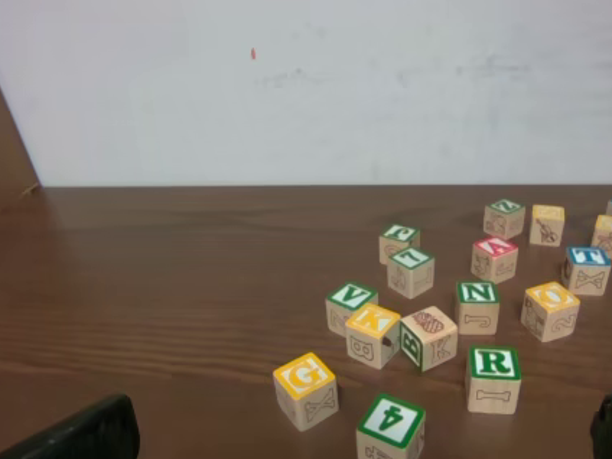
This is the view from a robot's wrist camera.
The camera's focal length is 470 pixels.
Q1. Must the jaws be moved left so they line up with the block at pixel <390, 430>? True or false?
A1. False

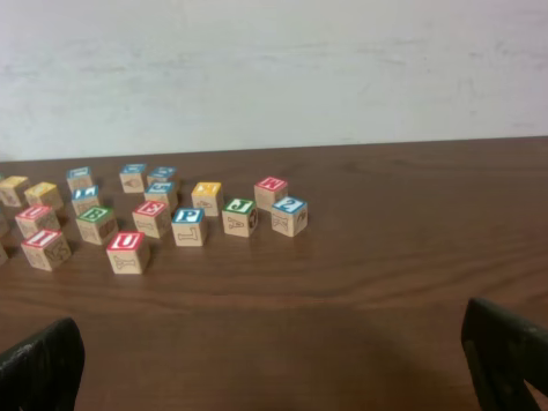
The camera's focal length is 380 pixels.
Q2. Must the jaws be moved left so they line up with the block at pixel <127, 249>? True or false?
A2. True

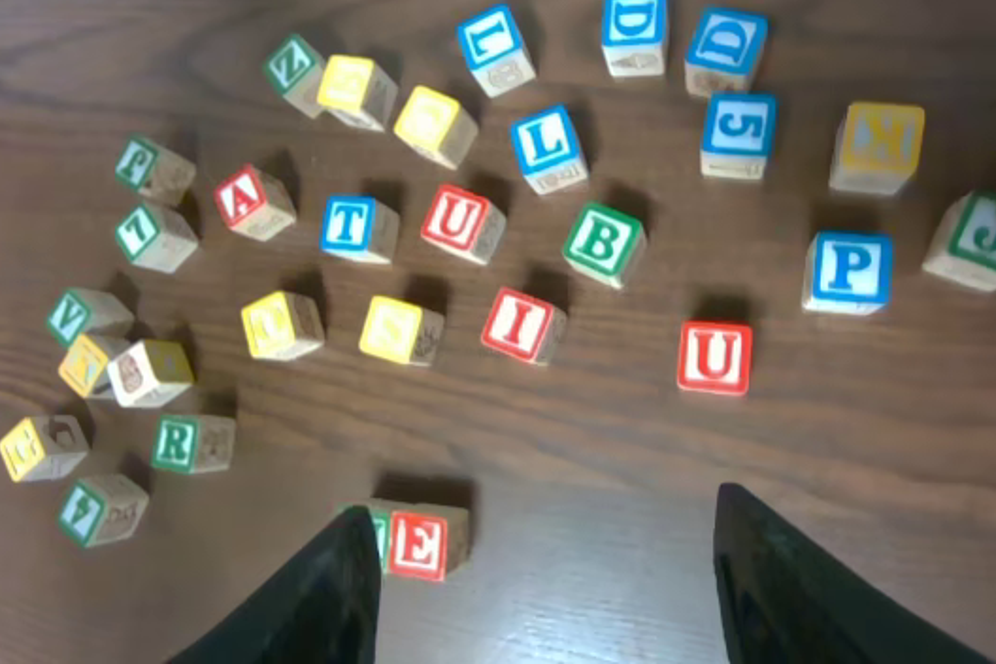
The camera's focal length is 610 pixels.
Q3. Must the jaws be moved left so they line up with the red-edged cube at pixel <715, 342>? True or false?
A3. False

